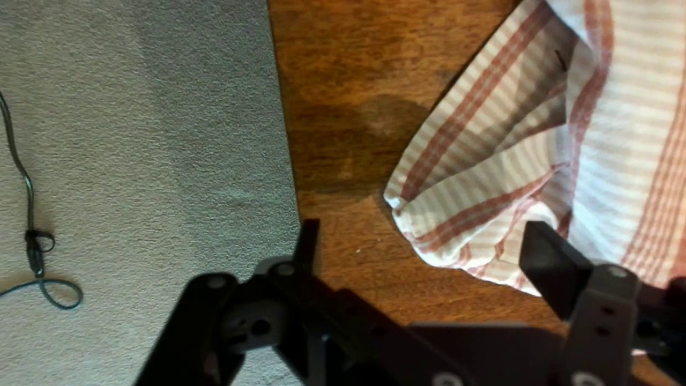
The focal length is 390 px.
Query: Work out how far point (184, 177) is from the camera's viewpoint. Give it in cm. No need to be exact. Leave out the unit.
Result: 90
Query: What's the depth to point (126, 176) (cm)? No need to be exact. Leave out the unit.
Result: 88
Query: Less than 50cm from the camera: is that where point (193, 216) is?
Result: no
